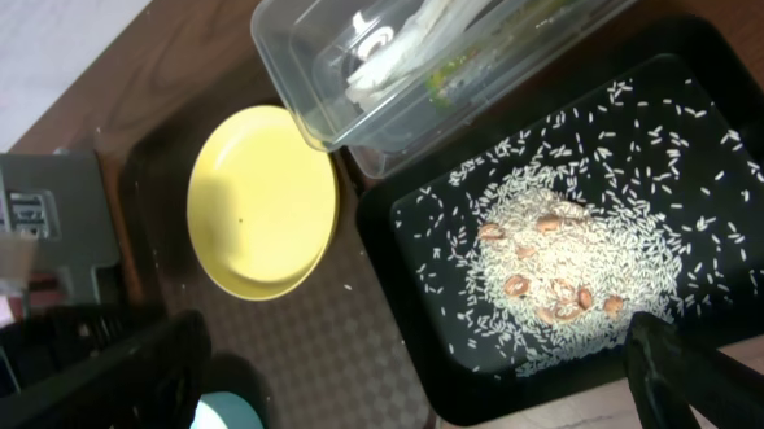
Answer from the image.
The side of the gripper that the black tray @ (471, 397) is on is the right.
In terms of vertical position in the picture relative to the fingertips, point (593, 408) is further down.
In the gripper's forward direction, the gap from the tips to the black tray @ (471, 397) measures 15.5cm.
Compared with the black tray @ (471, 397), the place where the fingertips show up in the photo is higher.
